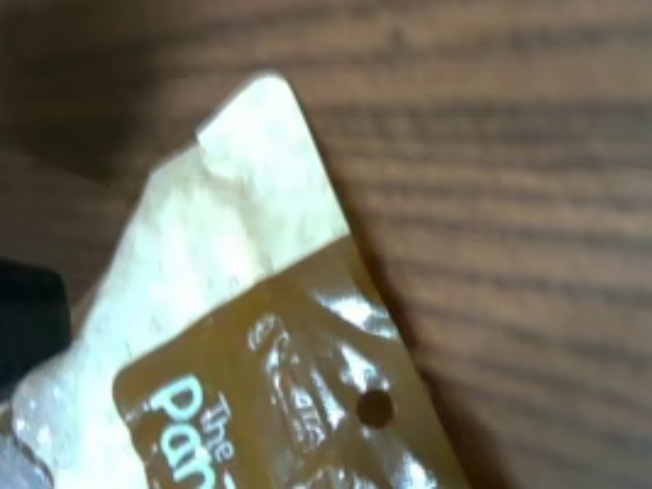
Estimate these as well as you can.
**Which lies at the greater depth: the spot at pixel (313, 345) or the spot at pixel (567, 279)?**
the spot at pixel (313, 345)

**Along the viewing direction, how far away is the spot at pixel (369, 121), in cm?**
16.2 centimeters

**Estimate how far from the lens the spot at pixel (374, 477) is. Report lengths in cm.**
15.4 centimeters

**Please tell me the depth of the spot at pixel (155, 211) as seen from the camera. Report lengths in cm.**
19.1 centimeters

**What's the z-distance of the spot at pixel (250, 399) from the camera, in cm?**
16.6 centimeters

**What's the straight distance from the spot at pixel (567, 279) over to the spot at pixel (155, 211), in cm?**
9.9 centimeters

**If you stretched a string from the spot at pixel (313, 345) straight to the spot at pixel (250, 399), how long would it be, in cm?**
1.7 centimeters

**Next, the distance between the spot at pixel (374, 297) and the spot at pixel (374, 477). Report lengths in cm.**
3.6 centimeters

